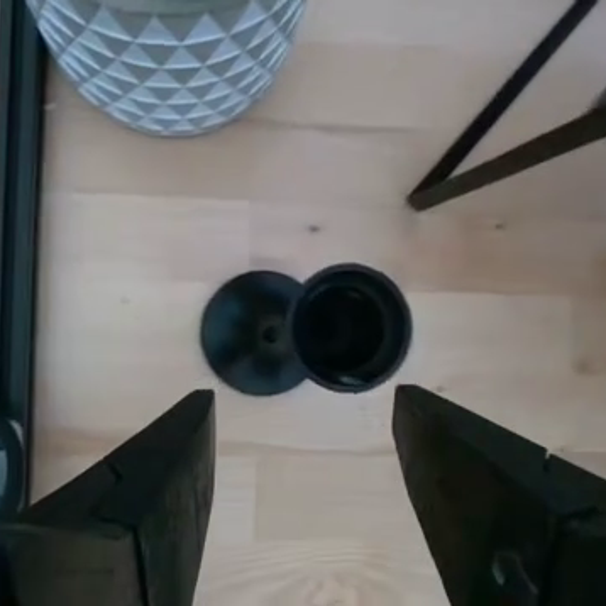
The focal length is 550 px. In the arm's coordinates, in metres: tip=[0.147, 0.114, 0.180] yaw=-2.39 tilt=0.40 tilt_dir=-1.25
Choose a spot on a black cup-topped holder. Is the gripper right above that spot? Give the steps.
Black cup-topped holder: at (319, 330)
Spot straight below the gripper: (210, 352)
Gap right in the picture ≈ 0.015 m
Gap up in the picture ≈ 0.013 m
Picture right, in the arm's axes = (cos(yaw), sin(yaw)) = (cos(-2.39), sin(-2.39)) = (-0.731, -0.683)
Picture up, in the arm's axes = (-sin(yaw), cos(yaw)) = (0.683, -0.731)
Move = gap right × picture right + gap up × picture up = 0.015 × (-0.731, -0.683) + 0.013 × (0.683, -0.731) = (-0.002, -0.020) m
Target = tip + move = (0.147, 0.114) + (-0.002, -0.020) = (0.145, 0.094) m
Length of the move = √((-0.002)² + (-0.020)²) = 0.02010 m
Lined up (within 0.02 m)? 0.02010 ≥ 0.02, so no
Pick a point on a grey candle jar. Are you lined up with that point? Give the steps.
Grey candle jar: at (171, 61)
Spot straight below the gripper: (210, 352)
Gap right in the picture ≈ -0.022 m
Gap up in the picture ≈ 0.112 m
Picture right, in the arm's axes = (cos(yaw), sin(yaw)) = (cos(-2.39), sin(-2.39)) = (-0.731, -0.683)
Picture up, in the arm's axes = (-sin(yaw), cos(yaw)) = (0.683, -0.731)
Move = gap right × picture right + gap up × picture up = -0.022 × (-0.731, -0.683) + 0.112 × (0.683, -0.731) = (0.093, -0.067) m
Target = tip + move = (0.147, 0.114) + (0.093, -0.067) = (0.240, 0.047) m
Length of the move = √(0.093² + (-0.067)²) = 0.115 m
Lined up (within 0.02 m)? 0.115 ≥ 0.02, so no
